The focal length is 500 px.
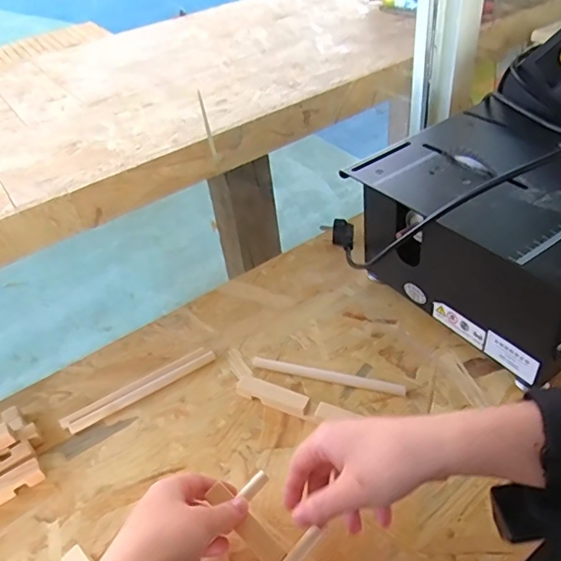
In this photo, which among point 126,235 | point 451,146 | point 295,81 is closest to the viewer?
point 451,146

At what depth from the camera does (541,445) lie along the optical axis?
26.8 centimetres

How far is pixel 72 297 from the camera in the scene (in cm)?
157.6

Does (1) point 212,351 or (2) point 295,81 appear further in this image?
(2) point 295,81

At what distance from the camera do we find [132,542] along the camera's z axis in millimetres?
268

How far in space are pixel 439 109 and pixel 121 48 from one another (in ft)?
2.05

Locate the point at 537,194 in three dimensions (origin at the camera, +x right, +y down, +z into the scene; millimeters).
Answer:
(224, -75, 434)

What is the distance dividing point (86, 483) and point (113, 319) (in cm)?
116.3

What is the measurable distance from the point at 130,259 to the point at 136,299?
9.44 inches

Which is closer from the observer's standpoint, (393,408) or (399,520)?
(399,520)

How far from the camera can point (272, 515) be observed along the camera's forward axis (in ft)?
1.28

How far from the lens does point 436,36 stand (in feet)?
2.13

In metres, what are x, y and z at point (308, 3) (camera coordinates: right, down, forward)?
(0.058, -0.576, 1.035)

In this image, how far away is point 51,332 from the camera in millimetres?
1492

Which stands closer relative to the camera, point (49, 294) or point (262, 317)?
point (262, 317)

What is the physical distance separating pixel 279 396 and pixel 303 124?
1.304 ft

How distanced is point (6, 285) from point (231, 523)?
1.66 meters

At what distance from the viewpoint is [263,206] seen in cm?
78.8

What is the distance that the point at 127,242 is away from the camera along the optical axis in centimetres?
179.5

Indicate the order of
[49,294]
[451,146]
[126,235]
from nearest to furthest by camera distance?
[451,146], [49,294], [126,235]

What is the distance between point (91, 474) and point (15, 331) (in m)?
1.25

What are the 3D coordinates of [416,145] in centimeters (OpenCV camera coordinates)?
(14.3, -14.2, 52.4)

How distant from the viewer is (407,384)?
0.46m
